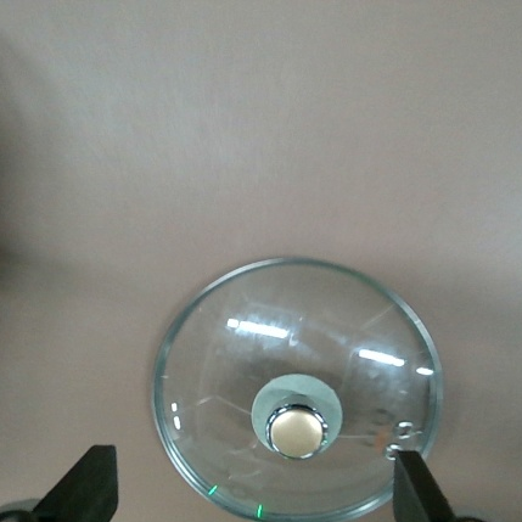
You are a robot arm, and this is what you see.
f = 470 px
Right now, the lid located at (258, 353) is 229 mm from the gripper tips.
